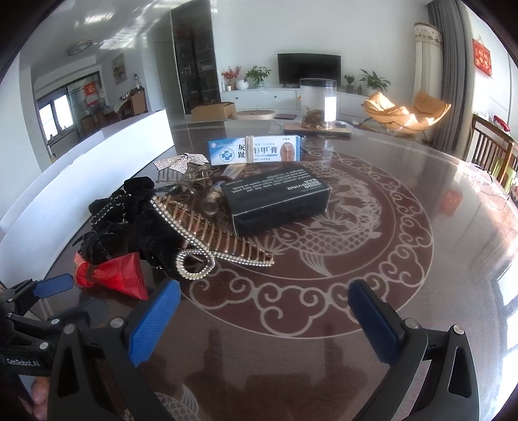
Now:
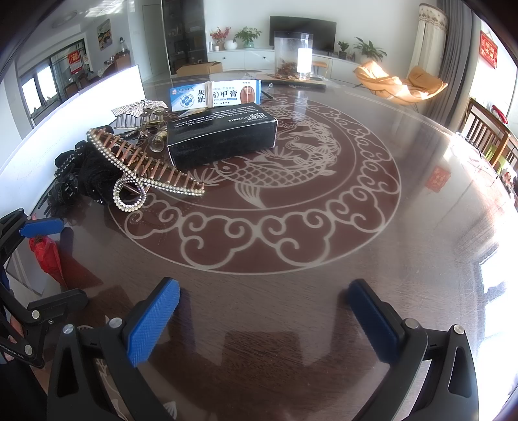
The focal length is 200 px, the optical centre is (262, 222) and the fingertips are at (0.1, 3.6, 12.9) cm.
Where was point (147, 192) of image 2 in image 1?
[215, 262]
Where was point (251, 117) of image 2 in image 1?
[307, 184]
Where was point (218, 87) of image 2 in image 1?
[258, 143]
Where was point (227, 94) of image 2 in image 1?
[268, 150]
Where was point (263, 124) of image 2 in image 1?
[320, 193]
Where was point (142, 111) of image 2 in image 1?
[187, 167]
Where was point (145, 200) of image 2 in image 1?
[212, 269]
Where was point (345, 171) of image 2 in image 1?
[388, 231]
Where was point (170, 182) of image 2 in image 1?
[244, 256]
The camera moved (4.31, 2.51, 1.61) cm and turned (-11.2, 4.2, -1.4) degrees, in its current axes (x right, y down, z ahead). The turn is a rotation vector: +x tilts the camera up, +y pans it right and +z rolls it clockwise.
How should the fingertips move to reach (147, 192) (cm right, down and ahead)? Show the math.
Same point in image 1: (215, 262)
Lens distortion: too large to triangulate
Depth ≈ 16.1 cm
Right of the camera ≈ -10.6 cm
Down from the camera ≈ -2.8 cm
From the fingertips = (right, down, depth) - fingertips = (-10.6, -2.8, 16.1) - (0.1, 3.6, 12.9) = (-10.7, -6.4, 3.2) cm
Would closing now pinch that exact spot? no
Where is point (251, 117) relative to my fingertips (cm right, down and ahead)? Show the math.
Same point in image 1: (307, 184)
Lens distortion: too large to triangulate
Depth ≈ 17.0 cm
Right of the camera ≈ -1.1 cm
Down from the camera ≈ -10.0 cm
From the fingertips = (right, down, depth) - fingertips = (-1.1, -10.0, 17.0) - (0.1, 3.6, 12.9) = (-1.2, -13.6, 4.1) cm
Would closing now pinch that exact spot? no
